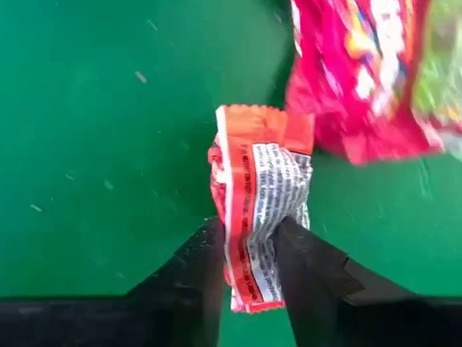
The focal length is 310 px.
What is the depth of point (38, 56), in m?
0.090
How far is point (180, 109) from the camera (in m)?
0.101
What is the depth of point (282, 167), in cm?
8.5
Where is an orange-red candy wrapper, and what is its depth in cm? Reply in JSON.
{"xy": [261, 149], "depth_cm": 8.6}
